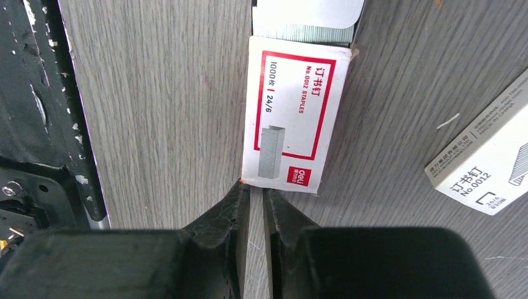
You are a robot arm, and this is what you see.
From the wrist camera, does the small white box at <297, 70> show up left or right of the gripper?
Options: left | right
right
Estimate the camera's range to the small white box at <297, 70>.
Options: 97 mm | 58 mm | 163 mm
97 mm
